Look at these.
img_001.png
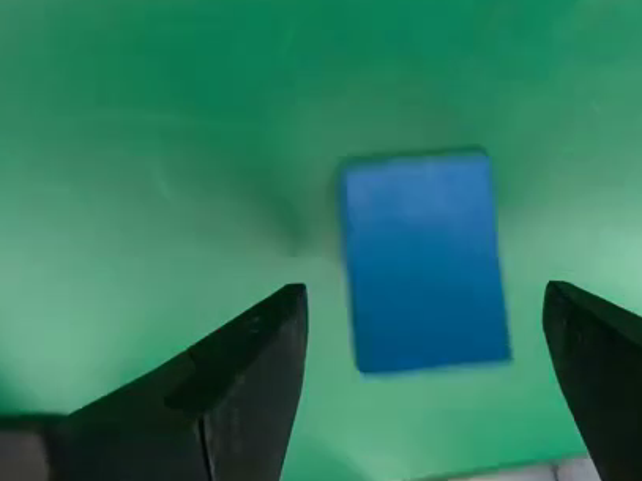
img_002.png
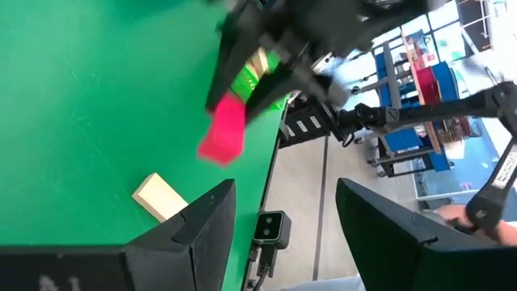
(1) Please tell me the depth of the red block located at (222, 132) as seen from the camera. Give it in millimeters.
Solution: 213 mm
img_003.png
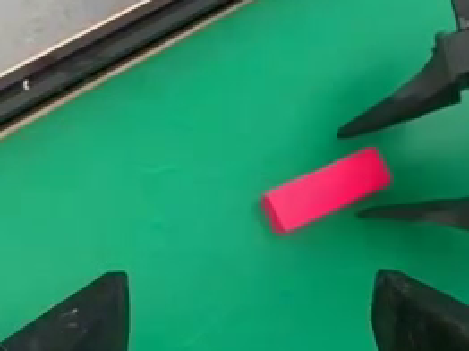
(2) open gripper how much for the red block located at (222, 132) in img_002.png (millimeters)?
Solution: 29 mm
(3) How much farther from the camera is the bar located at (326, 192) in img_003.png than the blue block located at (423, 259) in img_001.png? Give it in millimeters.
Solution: 235 mm
